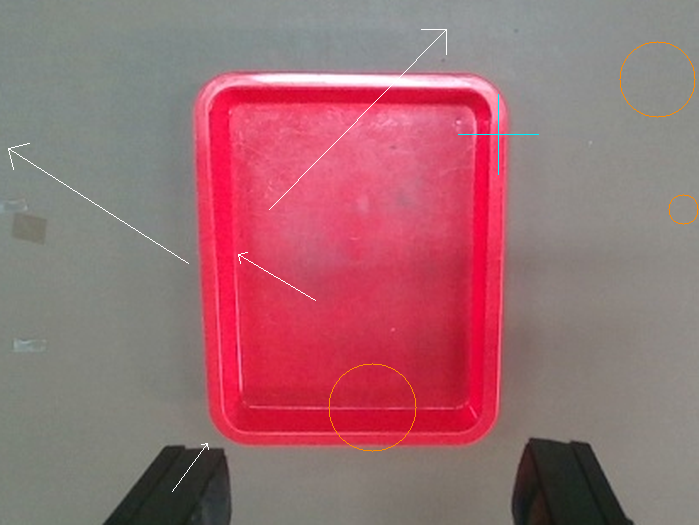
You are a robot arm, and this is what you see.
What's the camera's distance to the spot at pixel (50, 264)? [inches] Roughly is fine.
25 inches
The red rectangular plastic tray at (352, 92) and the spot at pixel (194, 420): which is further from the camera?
The spot at pixel (194, 420)
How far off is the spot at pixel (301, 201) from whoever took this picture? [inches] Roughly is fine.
24 inches
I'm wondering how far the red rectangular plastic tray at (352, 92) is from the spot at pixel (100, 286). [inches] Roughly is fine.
12 inches
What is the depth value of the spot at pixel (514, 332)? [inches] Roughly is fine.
24 inches
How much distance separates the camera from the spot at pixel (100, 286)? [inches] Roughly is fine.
25 inches
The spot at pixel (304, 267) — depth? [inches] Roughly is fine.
24 inches
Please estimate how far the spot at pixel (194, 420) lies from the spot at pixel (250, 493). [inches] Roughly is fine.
4 inches
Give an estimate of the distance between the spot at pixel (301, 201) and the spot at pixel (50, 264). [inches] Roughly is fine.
10 inches
